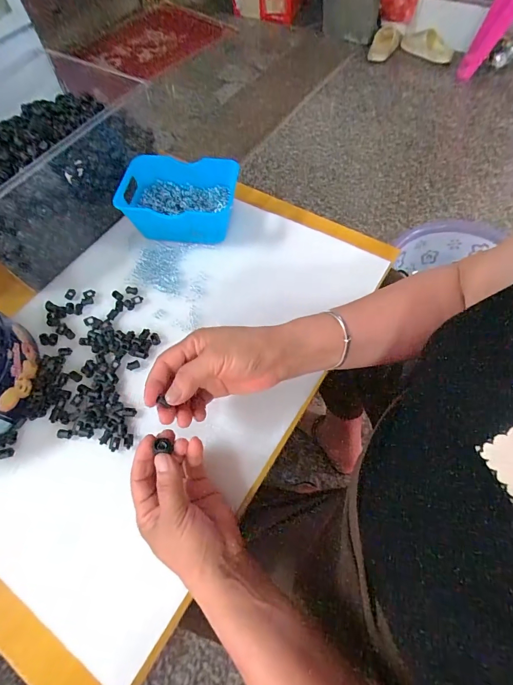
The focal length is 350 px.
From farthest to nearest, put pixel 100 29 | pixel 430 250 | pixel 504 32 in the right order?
pixel 504 32, pixel 100 29, pixel 430 250

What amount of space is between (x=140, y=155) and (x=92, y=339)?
256mm

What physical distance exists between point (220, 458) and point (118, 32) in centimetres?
153.9

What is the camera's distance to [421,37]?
4.505ft

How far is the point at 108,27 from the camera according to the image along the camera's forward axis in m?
1.151

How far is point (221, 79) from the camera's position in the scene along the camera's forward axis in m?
1.400

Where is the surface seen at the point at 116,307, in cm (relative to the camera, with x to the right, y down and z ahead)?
(-17.7, -4.4, 44.6)

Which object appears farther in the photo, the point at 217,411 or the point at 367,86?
the point at 367,86

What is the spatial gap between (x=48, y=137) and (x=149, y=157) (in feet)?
0.391

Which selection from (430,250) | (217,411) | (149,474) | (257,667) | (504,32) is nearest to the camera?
(257,667)

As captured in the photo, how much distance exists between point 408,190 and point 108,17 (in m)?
1.121

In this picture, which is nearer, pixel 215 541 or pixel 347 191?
pixel 215 541

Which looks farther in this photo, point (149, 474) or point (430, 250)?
point (430, 250)

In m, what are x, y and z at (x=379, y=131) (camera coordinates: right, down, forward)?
(0.458, -0.787, 1.314)

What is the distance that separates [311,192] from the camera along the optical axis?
1.203 m

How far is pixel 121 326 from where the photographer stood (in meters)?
0.436

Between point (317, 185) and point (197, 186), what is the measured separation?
83.0 cm

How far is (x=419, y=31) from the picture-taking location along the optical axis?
4.492 ft

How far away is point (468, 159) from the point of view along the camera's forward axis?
124.5cm

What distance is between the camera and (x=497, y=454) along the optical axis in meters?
0.185

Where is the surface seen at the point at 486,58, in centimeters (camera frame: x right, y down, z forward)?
(89.3, -110.2, 136.8)

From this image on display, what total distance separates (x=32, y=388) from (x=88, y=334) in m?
0.086

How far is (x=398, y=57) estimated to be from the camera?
1390mm
